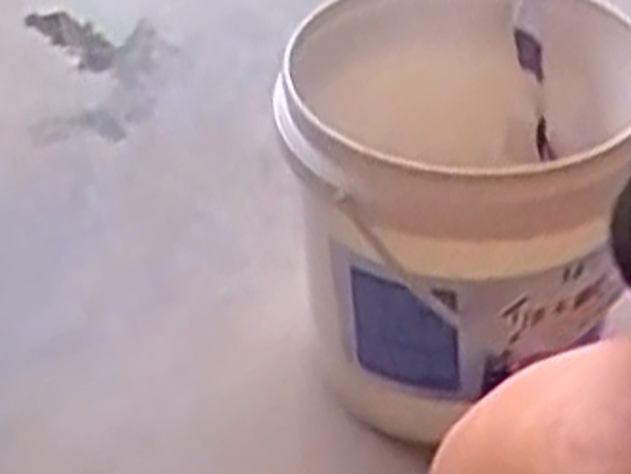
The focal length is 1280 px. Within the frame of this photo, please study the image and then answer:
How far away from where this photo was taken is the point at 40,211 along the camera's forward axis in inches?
42.63

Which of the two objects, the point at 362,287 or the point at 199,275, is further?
the point at 199,275

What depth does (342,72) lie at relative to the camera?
36.50 inches

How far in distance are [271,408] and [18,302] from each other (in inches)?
8.47

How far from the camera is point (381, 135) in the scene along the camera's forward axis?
3.092 feet

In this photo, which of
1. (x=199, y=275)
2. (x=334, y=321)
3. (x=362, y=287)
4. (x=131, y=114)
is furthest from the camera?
(x=131, y=114)

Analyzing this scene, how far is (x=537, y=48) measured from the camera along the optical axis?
0.976m

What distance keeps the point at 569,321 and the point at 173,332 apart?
326 millimetres

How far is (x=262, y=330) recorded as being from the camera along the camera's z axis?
3.440 ft

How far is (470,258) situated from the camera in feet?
2.668

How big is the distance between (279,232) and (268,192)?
3.9 cm

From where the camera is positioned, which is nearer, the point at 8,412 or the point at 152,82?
the point at 8,412

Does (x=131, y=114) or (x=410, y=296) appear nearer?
(x=410, y=296)

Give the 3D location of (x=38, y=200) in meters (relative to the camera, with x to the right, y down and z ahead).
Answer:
(-0.240, -0.032, 1.108)

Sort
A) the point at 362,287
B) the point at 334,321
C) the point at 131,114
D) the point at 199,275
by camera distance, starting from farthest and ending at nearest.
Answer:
1. the point at 131,114
2. the point at 199,275
3. the point at 334,321
4. the point at 362,287

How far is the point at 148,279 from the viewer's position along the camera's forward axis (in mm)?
1063

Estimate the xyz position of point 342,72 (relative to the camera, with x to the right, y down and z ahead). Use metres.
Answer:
(0.019, -0.119, 0.927)

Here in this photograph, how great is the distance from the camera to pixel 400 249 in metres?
0.818

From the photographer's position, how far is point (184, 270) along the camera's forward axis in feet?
3.517

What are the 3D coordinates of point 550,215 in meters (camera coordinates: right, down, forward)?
(0.146, -0.014, 0.796)

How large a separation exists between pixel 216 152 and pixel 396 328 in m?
0.465

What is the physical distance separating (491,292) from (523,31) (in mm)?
235

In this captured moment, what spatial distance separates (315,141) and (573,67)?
202 millimetres
